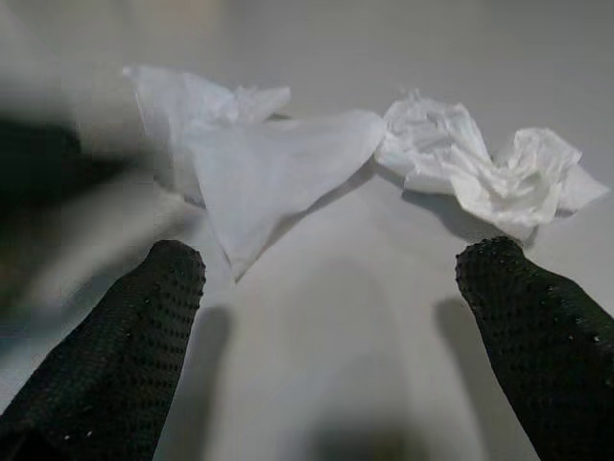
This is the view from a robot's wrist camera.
When the flat tissue @ <274, 168> and the point at <507, 230> are compared by camera distance, the farther is the flat tissue @ <274, 168>.
When the point at <151, 127> and the point at <196, 136> are compared by camera distance, the farther is the point at <151, 127>.
When the crumpled tissue @ <489, 168> and the point at <213, 409> are compared by camera distance, the farther is the crumpled tissue @ <489, 168>.
When the point at <531, 428> and the point at <240, 196> are compared by camera distance, the farther is the point at <240, 196>.
The camera is separated from the point at <99, 284> by 12.7 centimeters.
The crumpled tissue @ <489, 168> and the flat tissue @ <274, 168> sit about 8.1 centimeters from each other.
In the real scene, the point at <213, 409> and the point at <99, 284> are separated by 6.0 centimeters, point to point.
